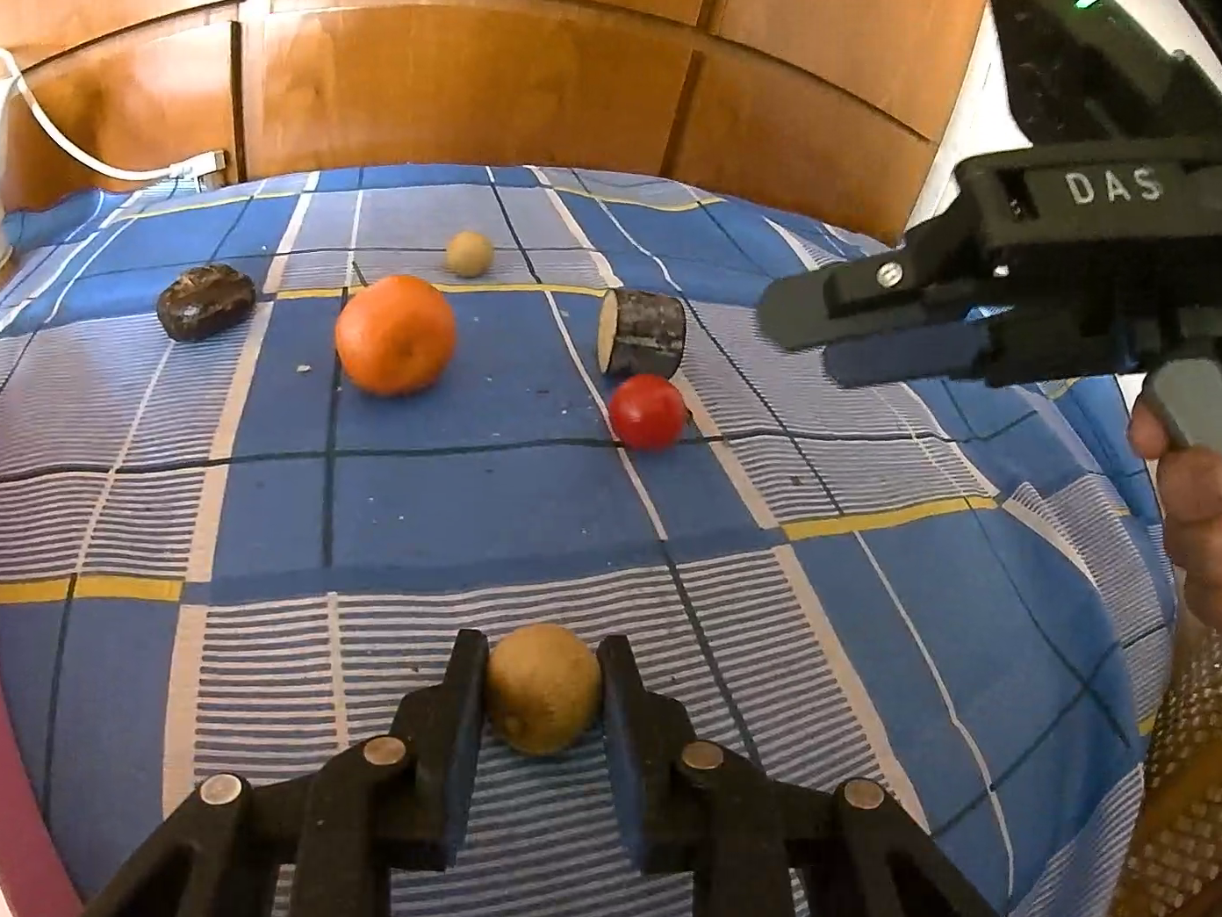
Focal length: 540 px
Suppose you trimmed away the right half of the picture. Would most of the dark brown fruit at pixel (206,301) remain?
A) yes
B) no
A
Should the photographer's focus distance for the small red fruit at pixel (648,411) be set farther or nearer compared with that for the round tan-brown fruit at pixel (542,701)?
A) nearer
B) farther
B
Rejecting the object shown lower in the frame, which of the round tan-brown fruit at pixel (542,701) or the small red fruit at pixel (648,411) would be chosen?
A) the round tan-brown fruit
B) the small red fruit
B
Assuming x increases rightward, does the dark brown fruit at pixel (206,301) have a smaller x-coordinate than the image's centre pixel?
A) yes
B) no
A
